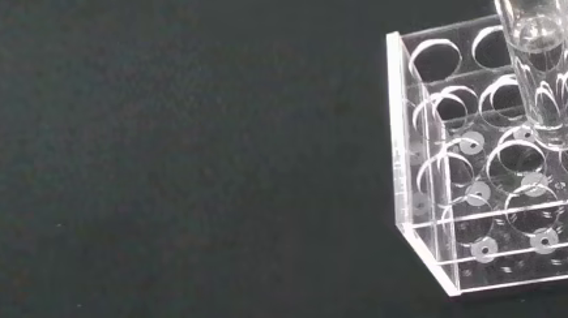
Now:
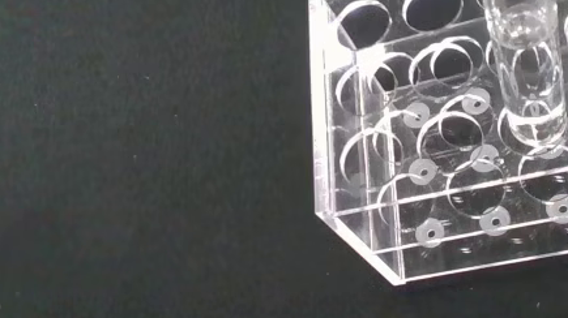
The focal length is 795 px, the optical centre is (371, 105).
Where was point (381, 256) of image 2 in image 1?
[443, 267]
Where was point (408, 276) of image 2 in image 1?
[463, 288]
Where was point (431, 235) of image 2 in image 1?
[485, 251]
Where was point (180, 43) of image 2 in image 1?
[249, 70]
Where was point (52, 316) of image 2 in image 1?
[131, 314]
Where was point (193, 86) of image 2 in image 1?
[262, 110]
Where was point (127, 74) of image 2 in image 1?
[199, 97]
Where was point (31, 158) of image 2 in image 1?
[109, 170]
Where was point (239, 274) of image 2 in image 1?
[306, 281]
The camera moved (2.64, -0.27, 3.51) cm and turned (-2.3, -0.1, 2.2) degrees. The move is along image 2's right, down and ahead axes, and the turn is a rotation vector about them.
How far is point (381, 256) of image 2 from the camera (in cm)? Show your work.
Same point in image 1: (443, 267)
Lens distortion: small
With the camera's turn undone = (443, 267) rotated by (2.3, 0.1, -2.2) degrees = (449, 231)
Parallax in x = 449 - 381 = 68 px
Pixels from centre = 449 - 371 = 78 px
Depth = (focal length × move right - pixels from centre × move ahead) / parallax = (795 × 2.64 - 78 × 3.51) / 68 = (2098.8 - 273.78) / 68 = 1825.02 / 68 = 26.8 cm
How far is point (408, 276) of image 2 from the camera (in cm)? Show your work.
Same point in image 1: (463, 288)
Lens distortion: small
With the camera's turn undone = (463, 288) rotated by (2.3, 0.1, -2.2) degrees = (470, 251)
Parallax in x = 470 - 408 = 62 px
Pixels from centre = 470 - 371 = 99 px
Depth = (focal length × move right - pixels from centre × move ahead) / parallax = (795 × 2.64 - 99 × 3.51) / 62 = (2098.8 - 347.49) / 62 = 1751.31 / 62 = 28.2 cm
